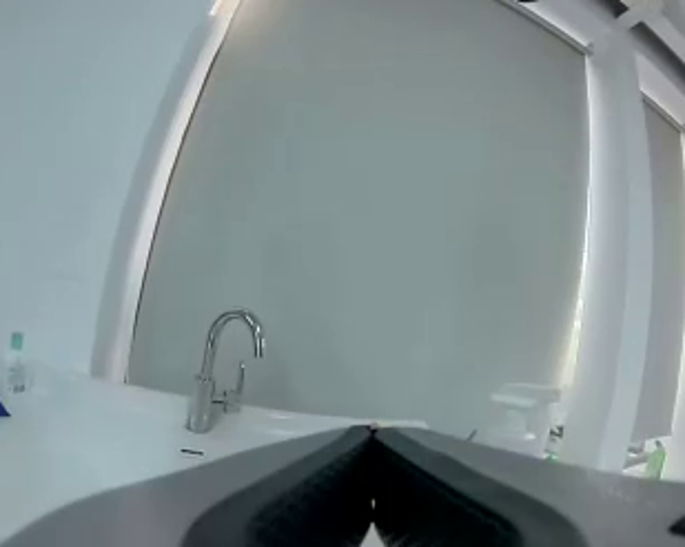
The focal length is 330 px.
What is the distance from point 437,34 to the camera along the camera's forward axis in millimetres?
1081

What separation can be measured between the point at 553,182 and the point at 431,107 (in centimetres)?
60.1

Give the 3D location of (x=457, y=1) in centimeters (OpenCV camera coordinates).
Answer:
(46.7, -115.3, 112.1)

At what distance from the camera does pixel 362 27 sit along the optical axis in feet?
3.315

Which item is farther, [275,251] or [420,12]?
[420,12]

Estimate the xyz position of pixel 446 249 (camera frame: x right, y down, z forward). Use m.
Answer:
(0.334, -0.079, 1.038)

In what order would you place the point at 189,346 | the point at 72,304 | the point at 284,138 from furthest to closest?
the point at 284,138 > the point at 189,346 > the point at 72,304

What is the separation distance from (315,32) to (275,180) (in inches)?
21.81

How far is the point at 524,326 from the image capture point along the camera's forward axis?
3.637 feet

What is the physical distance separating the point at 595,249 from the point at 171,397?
5.186 feet

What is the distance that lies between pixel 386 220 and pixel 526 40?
115.2 centimetres

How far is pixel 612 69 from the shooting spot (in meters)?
1.184

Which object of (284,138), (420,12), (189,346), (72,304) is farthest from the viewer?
(420,12)

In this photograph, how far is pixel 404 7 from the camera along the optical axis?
1056 mm

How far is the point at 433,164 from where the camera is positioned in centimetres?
104.1

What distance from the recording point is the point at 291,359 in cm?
90.2

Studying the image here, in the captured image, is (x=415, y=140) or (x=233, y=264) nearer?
(x=233, y=264)

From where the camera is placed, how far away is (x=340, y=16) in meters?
0.996

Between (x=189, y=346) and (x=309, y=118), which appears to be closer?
(x=189, y=346)

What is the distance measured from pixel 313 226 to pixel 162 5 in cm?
75.9

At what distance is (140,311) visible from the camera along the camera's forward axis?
817mm

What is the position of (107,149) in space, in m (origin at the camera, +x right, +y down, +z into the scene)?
(-0.542, -0.281, 0.663)

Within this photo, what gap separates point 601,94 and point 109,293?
208.1 cm
